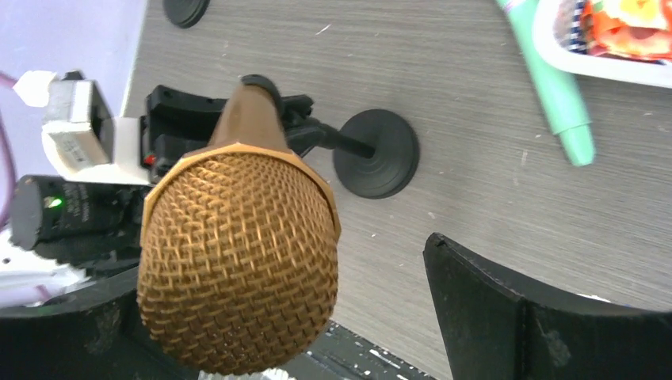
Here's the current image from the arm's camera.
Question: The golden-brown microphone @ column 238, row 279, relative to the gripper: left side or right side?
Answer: From what I can see, left.

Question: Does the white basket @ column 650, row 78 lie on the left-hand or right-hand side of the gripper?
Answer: From what I can see, right.

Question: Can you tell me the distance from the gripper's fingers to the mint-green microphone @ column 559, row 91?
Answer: It measures 29.5 cm.

